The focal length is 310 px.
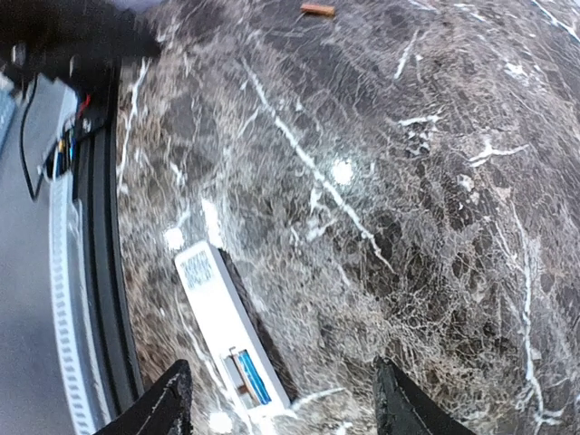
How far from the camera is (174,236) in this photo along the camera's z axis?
279mm

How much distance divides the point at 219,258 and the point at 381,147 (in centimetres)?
16.7

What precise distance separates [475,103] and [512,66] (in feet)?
0.28

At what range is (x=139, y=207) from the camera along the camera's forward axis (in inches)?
11.79

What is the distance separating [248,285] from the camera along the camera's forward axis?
249 mm

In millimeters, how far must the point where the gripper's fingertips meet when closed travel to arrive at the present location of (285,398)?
139

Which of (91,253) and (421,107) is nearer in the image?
(421,107)

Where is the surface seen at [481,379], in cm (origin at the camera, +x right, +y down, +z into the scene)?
(15.3, 12.3, 18.1)

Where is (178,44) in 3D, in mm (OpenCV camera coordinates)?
(-143, -240, 367)

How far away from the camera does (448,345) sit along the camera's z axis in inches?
7.75

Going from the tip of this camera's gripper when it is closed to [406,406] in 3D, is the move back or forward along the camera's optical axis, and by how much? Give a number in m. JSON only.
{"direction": "back", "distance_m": 0.029}

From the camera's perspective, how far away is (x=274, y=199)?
26.5 centimetres

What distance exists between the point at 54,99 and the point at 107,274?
374 mm

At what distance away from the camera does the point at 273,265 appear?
248 mm

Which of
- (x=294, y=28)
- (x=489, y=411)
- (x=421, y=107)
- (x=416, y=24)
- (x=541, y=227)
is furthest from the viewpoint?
(x=294, y=28)

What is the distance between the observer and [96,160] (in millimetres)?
339

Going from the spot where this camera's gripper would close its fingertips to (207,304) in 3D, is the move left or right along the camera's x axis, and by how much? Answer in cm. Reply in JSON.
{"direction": "left", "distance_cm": 5.7}

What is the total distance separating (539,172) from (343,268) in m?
0.20

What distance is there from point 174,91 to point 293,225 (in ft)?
0.74

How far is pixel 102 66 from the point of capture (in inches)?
14.21

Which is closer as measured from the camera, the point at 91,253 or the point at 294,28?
the point at 91,253

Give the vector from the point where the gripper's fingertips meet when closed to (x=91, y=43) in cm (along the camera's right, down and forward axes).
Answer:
(-6.4, -11.1, -1.4)

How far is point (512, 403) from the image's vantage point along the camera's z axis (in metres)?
0.17

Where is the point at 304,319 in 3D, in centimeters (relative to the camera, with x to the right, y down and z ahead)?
(1.8, 7.8, 23.0)

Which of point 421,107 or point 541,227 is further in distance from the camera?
point 421,107

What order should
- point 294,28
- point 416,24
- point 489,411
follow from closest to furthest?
point 489,411
point 416,24
point 294,28

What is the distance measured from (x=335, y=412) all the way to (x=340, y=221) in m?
0.15
